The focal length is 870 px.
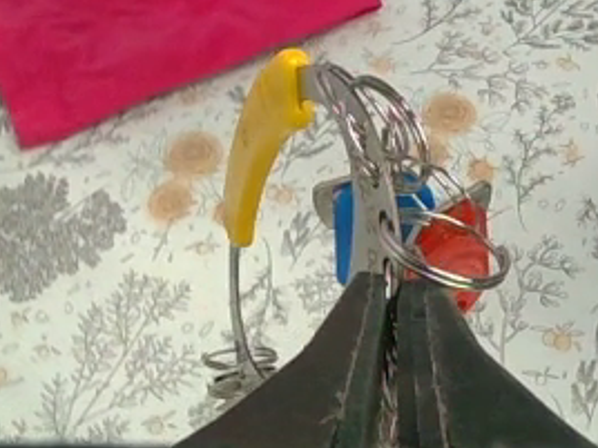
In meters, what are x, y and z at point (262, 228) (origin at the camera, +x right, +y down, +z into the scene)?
(-0.022, 0.002, 0.567)

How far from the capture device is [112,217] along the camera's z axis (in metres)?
0.574

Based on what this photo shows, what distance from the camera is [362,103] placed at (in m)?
0.158

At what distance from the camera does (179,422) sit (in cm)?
49.6

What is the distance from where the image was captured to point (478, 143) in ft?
1.966

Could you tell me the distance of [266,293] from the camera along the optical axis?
1.770 feet

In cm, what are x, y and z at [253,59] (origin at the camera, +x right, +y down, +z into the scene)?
(-3.2, -12.2, 64.7)

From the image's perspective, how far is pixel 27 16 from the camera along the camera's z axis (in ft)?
2.090

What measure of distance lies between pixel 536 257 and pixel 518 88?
14.8 cm

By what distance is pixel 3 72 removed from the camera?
0.616 m

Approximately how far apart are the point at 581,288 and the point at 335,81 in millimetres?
415

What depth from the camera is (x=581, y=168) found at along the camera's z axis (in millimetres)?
585

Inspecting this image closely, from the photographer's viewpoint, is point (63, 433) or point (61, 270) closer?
point (63, 433)

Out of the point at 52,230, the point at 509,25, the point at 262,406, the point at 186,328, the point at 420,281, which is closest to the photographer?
the point at 262,406

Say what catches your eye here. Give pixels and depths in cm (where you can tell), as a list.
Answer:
- red tag (456, 241): 16.3 cm
- yellow tag (264, 145): 20.2 cm
- blue tag (344, 228)

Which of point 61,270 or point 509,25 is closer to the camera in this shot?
point 61,270

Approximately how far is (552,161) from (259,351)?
0.242 meters

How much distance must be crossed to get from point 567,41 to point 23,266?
42.4 cm
